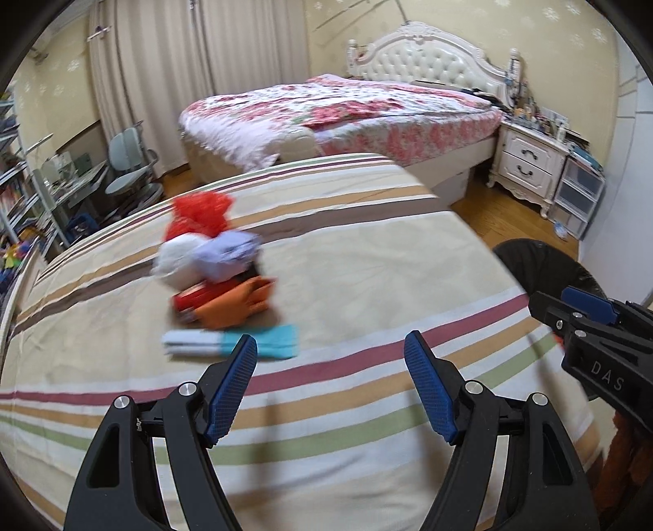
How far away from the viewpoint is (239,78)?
6.465ft

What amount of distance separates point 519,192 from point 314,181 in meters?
1.792

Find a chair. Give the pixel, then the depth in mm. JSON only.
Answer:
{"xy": [131, 163], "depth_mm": 1572}

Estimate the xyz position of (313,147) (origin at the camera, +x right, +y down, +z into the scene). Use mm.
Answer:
(-37, -286, 511)

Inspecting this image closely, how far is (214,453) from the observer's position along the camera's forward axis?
101mm

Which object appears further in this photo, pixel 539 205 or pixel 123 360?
pixel 539 205

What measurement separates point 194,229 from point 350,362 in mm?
162

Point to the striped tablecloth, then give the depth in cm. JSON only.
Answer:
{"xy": [367, 253], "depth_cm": 20.3}

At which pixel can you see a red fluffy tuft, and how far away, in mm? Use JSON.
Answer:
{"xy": [200, 213], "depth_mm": 192}

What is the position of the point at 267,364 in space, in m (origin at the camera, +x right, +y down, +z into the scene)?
(-0.037, 0.054, 0.141)

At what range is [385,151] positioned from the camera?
72.2 centimetres

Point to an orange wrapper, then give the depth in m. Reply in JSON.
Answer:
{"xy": [232, 302], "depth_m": 0.143}

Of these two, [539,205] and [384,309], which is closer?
[384,309]

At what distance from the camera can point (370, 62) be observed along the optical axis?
1933 mm

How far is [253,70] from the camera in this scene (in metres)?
2.004

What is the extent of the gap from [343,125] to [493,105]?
4.849 feet

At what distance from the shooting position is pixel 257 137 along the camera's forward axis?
55.5 cm

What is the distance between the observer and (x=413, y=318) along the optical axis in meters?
0.157

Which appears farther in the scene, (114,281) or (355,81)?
(355,81)

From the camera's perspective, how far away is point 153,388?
5.00 inches

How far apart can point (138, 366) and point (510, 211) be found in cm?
185.9
